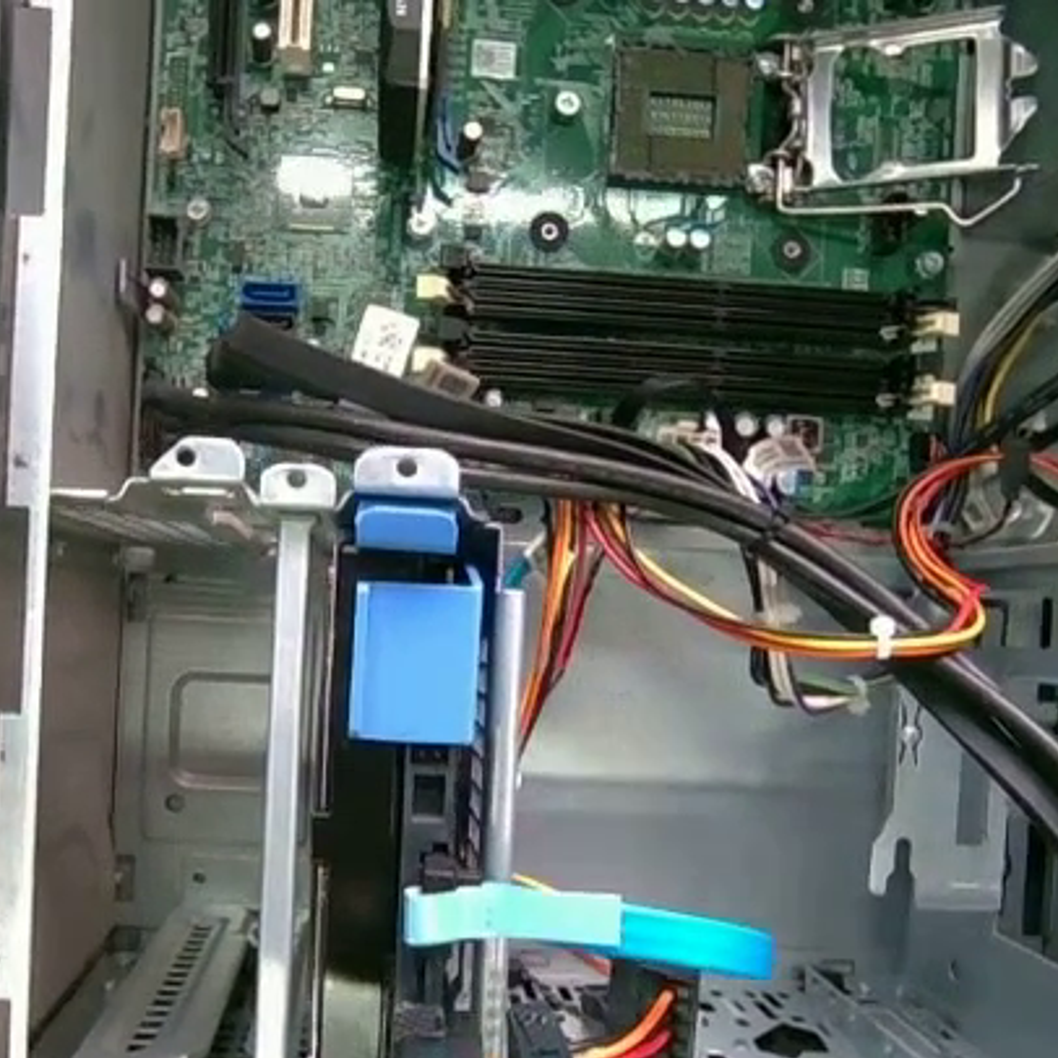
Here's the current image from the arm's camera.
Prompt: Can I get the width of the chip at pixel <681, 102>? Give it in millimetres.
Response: Around 41 mm, I'd say.

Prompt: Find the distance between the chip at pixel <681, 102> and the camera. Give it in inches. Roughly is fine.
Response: The chip at pixel <681, 102> sits about 12 in away.

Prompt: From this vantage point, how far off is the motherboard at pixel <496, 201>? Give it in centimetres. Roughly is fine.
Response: Estimated at 31 cm.

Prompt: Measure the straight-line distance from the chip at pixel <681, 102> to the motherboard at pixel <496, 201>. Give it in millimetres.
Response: Somewhere around 65 mm.

